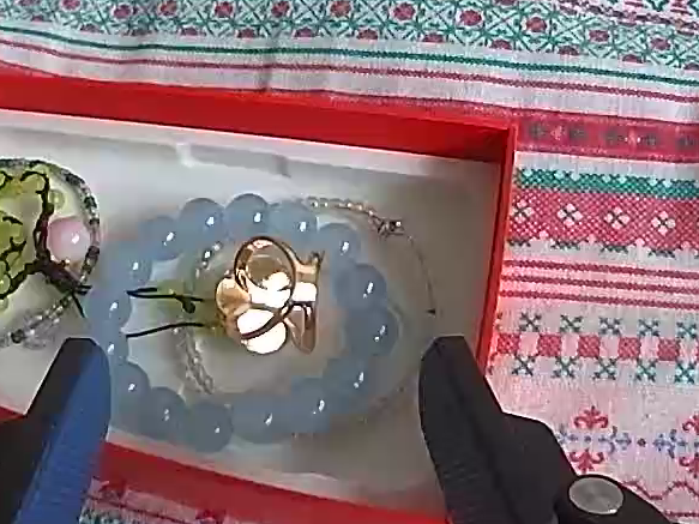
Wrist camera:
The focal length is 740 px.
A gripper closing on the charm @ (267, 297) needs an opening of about 0.9in.
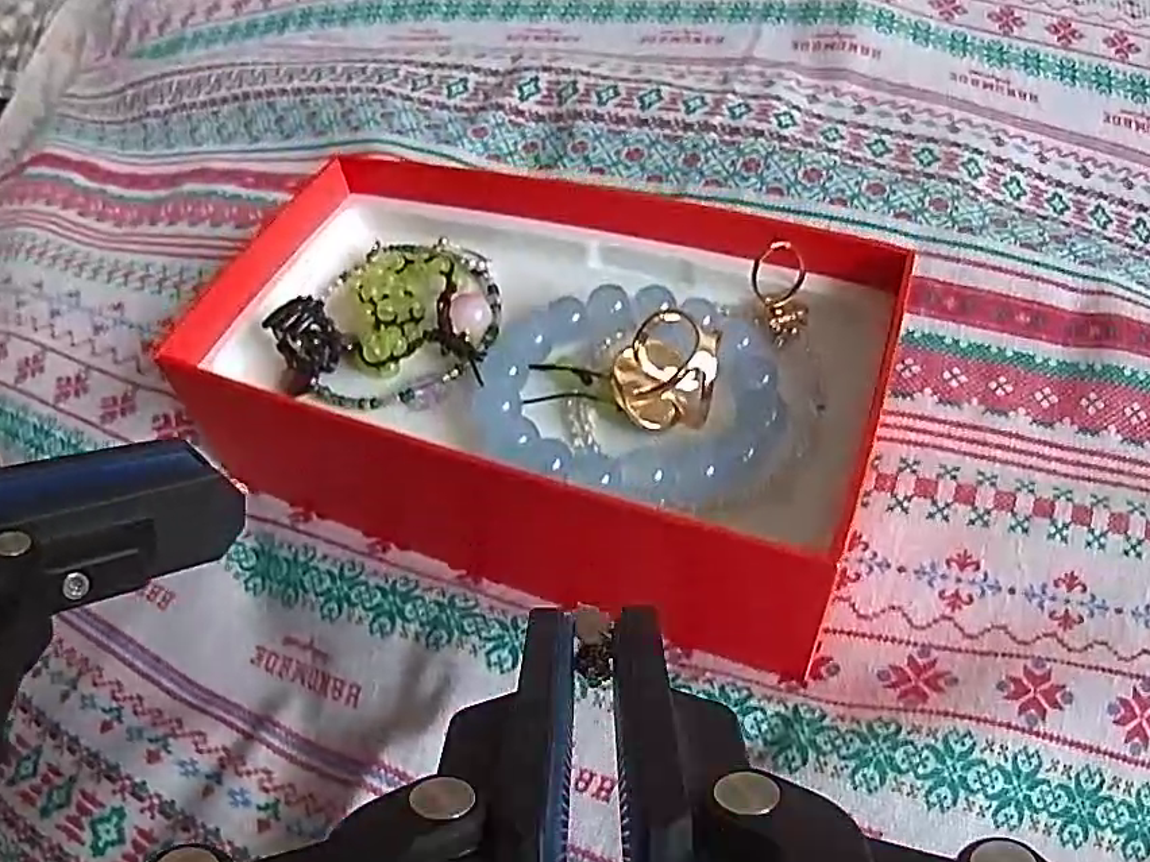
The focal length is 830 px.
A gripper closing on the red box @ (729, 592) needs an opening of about 4.4in.
